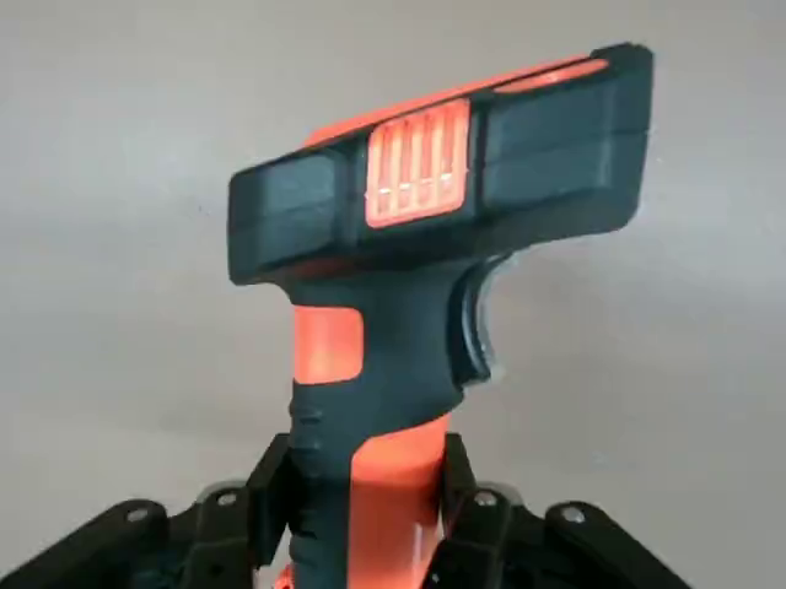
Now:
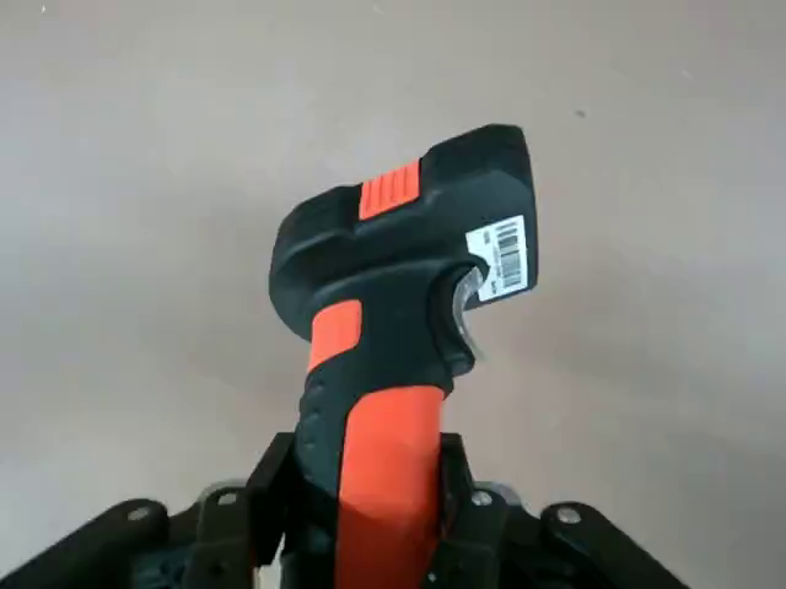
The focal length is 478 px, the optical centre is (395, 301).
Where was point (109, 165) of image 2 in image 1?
[60, 282]
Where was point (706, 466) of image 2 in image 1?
[709, 452]
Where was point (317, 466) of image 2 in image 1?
moved
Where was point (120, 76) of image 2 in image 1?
[59, 179]
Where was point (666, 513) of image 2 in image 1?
[685, 496]
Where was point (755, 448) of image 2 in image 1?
[740, 429]
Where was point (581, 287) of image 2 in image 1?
[599, 332]
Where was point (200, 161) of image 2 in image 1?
[189, 265]
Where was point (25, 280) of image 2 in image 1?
out of view
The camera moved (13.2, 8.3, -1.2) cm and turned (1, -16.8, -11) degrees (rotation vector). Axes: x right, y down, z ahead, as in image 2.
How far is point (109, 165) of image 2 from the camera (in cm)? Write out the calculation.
Match in image 1: (60, 282)
Lens distortion: small
Corrected for the turn = (60, 282) rotated by (-1, 16.8, 11) degrees = (244, 250)
Parallax in x = 244 - 109 = 135 px
Pixels from centre = 244 - 395 = -151 px
Depth = (focal length * move right - pixels from centre * move ahead) / parallax = (478 * 13.2 - (-151) * (-1.2)) / 135 = (6309.6 - 181.2) / 135 = 6128.4 / 135 = 45.4 cm
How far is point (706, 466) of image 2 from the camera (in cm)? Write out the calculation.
Match in image 1: (709, 452)
Lens distortion: small
Corrected for the turn = (709, 452) rotated by (-1, 16.8, 11) degrees = (917, 597)
Parallax in x = 917 - 706 = 211 px
Pixels from centre = 917 - 395 = 522 px
Depth = (focal length * move right - pixels from centre * move ahead) / parallax = (478 * 13.2 - 522 * (-1.2)) / 211 = (6309.6 - (-626.4)) / 211 = 6936 / 211 = 32.9 cm
